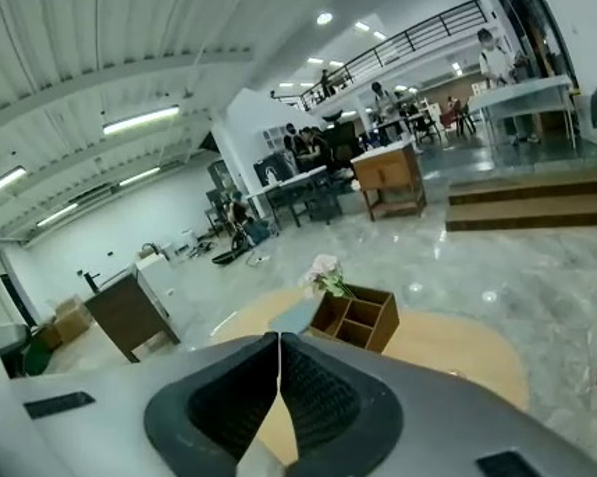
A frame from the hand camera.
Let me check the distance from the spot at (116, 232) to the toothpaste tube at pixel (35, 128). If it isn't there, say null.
null
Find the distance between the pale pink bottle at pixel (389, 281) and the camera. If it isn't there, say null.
null
Depth reading at the table at pixel (457, 353)? If it isn't there, say null.
0.39 metres
What's the depth to the spot at (409, 337)?
0.50 metres
